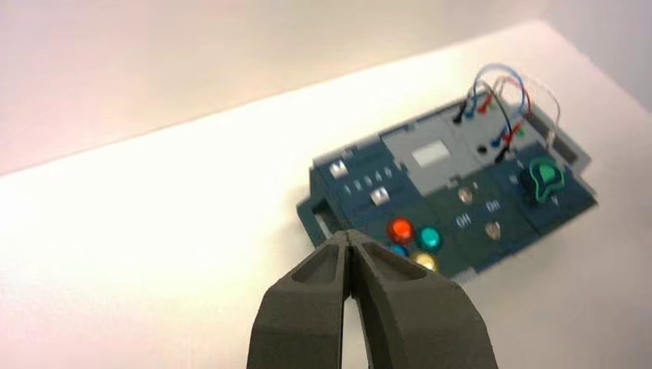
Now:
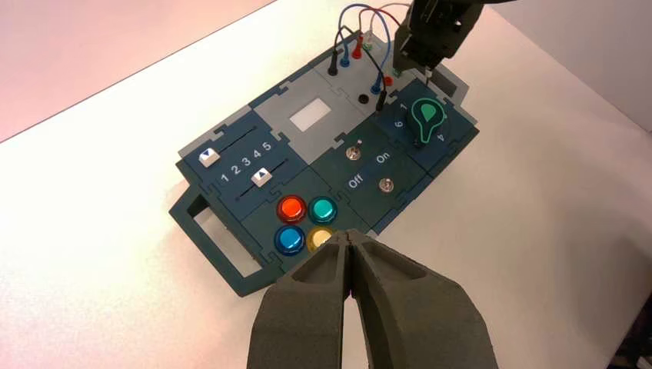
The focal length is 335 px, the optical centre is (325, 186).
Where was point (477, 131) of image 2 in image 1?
[594, 202]
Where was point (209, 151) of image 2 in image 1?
[340, 163]
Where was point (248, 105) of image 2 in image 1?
[377, 133]
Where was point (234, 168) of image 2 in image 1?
[356, 183]
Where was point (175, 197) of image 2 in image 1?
[293, 199]
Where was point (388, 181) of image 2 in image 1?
[495, 228]
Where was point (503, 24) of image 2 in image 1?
[634, 105]
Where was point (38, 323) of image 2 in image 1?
[168, 271]
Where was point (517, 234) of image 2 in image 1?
[626, 323]
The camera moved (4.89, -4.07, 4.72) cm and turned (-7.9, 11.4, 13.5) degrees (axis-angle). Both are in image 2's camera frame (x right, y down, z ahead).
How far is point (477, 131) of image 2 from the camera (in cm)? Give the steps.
Same point in image 1: (594, 202)
Lens distortion: small
With the camera's turn undone = (594, 202) rotated by (7.9, -11.4, -13.5) degrees = (493, 108)
Shift in y = 108 - 131 = -23 px
Pixels from centre = 108 - 186 = -78 px
Depth = (focal length * move down - pixels from centre * move ahead) / shift = (335 * (-4.07) - (-78) * 4.72) / (-23) = (-1363.45 - (-368.16)) / (-23) = -995.29 / (-23) = 43.3 cm
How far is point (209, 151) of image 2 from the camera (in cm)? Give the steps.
Same point in image 1: (340, 163)
Lens distortion: small
With the camera's turn undone = (340, 163) rotated by (7.9, -11.4, -13.5) degrees = (261, 121)
Shift in x = 261 - 209 = 52 px
Pixels from centre = 261 - 325 = -64 px
Depth = (focal length * move right - pixels from centre * move ahead) / shift = (335 * 4.89 - (-64) * 4.72) / 52 = (1638.15 - (-302.08)) / 52 = 1940.23 / 52 = 37.3 cm
